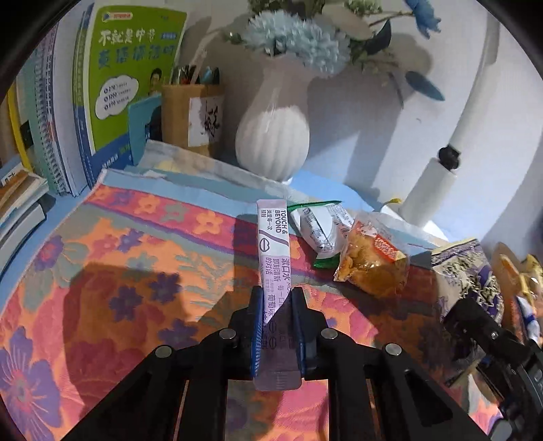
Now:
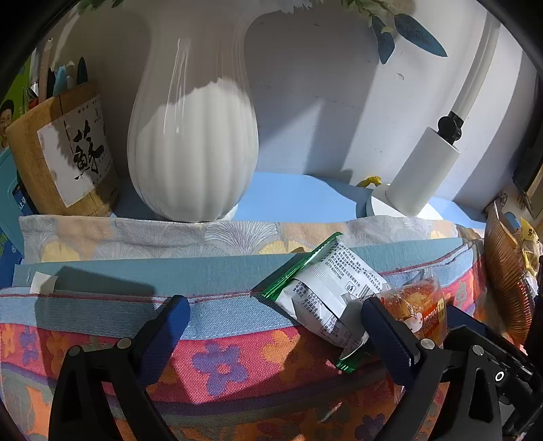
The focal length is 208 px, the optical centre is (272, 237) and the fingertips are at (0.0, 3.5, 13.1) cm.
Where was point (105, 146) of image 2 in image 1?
[220, 125]
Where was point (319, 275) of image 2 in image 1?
[320, 209]
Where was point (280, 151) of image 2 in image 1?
[328, 162]
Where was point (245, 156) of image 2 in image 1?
[298, 149]
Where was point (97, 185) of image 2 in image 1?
[210, 143]
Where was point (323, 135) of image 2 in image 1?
[359, 156]
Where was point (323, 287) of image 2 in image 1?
[320, 213]
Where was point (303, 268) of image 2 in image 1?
[312, 204]
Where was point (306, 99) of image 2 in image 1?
[348, 128]
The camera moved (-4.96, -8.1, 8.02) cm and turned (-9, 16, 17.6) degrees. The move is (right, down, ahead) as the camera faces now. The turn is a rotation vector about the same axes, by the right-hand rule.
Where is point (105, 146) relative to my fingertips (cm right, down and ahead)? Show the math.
In image 1: (220, 125)
Lens distortion: too large to triangulate
Estimated depth ≈ 11.9 cm
Right of the camera ≈ -13.9 cm
Down from the camera ≈ -7.6 cm
From the fingertips = (right, down, depth) − fingertips = (-13.9, -7.6, 11.9) − (0.0, 3.5, 13.1) = (-13.9, -11.1, -1.2) cm
Between the fingers? no
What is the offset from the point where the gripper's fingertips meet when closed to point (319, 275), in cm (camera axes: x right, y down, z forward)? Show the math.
In image 1: (320, 209)
Lens distortion: small
Without the rotation = (320, 209) rotated by (9, -16, -17.6) degrees = (247, 171)
Parallax in y = 171 − 275 = -104 px
Pixels from centre = 171 − 237 = -66 px
Depth = (focal length × move down − pixels from centre × move ahead) ÷ parallax = (208 × (-8.1) − (-66) × 8.02) ÷ (-104) = (-1684.8 − (-529.32)) ÷ (-104) = -1155.48 ÷ (-104) = 11.1 cm
Right of the camera = (x − centre x) × depth ÷ focal length = (319 − 272) × 11.1 ÷ 208 = 2.5 cm
Down from the camera = (y − centre y) × depth ÷ focal length = (275 − 237) × 11.1 ÷ 208 = 2.0 cm
From the fingertips = (right, down, depth) − fingertips = (2.5, 2.0, 11.1) − (0.0, 3.5, 13.1) = (2.5, -1.5, -2.0) cm
Between the fingers? no
